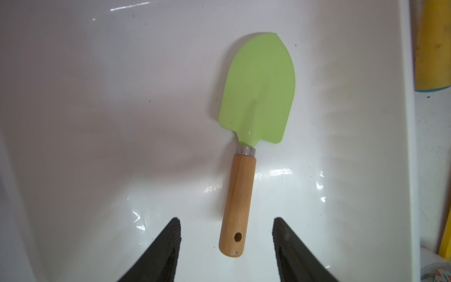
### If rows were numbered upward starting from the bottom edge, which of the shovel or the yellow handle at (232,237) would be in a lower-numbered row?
the yellow handle

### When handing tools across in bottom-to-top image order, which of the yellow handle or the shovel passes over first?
the yellow handle

